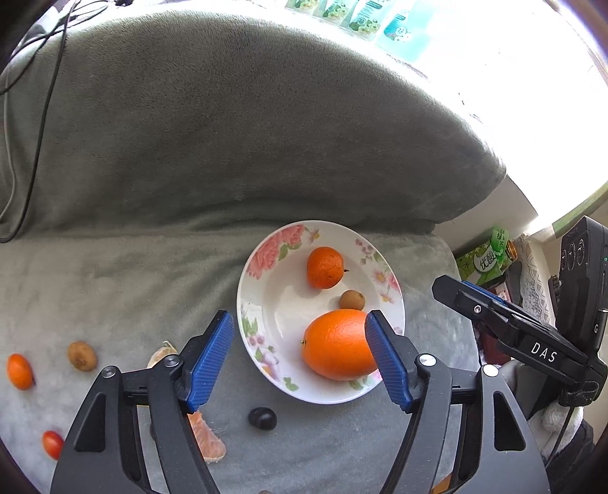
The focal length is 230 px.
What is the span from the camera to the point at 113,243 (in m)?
0.177

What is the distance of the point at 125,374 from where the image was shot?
0.199ft

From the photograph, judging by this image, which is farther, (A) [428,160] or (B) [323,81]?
(A) [428,160]

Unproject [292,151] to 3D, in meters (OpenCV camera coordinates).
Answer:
(-0.007, -0.086, 0.187)

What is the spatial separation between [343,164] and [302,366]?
0.191 m

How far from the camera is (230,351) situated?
7.40 inches

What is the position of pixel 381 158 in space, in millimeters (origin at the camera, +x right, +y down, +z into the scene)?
(81, -93, 209)

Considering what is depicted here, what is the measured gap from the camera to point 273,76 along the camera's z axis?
12.0 centimetres

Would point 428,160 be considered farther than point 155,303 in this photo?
Yes

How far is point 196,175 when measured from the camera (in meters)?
0.186

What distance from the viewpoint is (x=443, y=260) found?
357 mm

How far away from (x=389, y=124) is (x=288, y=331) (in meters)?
0.209

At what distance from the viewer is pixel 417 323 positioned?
0.921 ft

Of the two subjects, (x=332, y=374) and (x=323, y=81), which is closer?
(x=323, y=81)

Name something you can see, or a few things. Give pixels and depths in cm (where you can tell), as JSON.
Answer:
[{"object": "red cherry tomato", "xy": [52, 443]}, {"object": "small orange fruit", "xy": [19, 371]}, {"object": "brown kiwi-like fruit", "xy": [82, 356]}, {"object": "dark round fruit", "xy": [261, 417], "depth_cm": 15.5}, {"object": "white floral plate", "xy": [266, 304], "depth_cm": 20.5}]

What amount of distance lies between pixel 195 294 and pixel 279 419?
0.456 ft

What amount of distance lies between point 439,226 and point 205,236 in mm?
482

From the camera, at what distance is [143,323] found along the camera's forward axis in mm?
165
